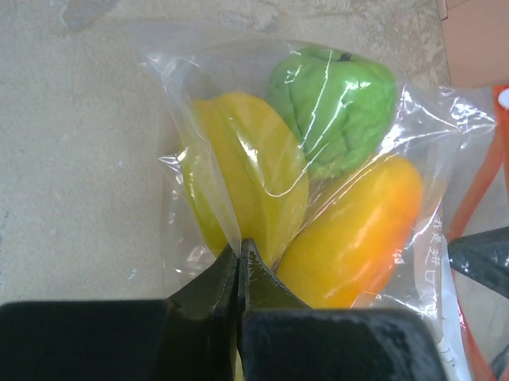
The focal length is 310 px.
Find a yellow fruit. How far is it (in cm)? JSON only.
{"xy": [338, 259], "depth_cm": 15.2}
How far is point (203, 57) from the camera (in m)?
0.173
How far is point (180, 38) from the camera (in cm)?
16.9
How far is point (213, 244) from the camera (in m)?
0.141
